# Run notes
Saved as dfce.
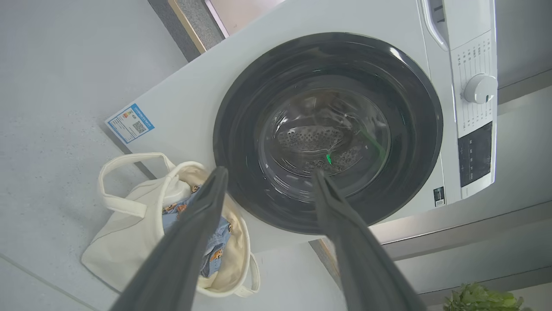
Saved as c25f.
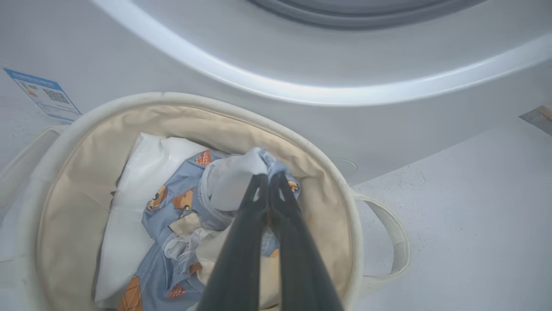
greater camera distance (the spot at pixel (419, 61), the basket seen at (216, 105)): The basket seen at (216, 105)
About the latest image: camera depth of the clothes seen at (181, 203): 25.7 cm
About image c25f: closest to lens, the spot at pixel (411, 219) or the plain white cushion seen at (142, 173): The plain white cushion seen at (142, 173)
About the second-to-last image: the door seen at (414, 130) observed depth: 44.4 cm
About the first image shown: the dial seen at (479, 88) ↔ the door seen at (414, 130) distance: 13.5 cm
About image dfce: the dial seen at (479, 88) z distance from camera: 39.0 cm
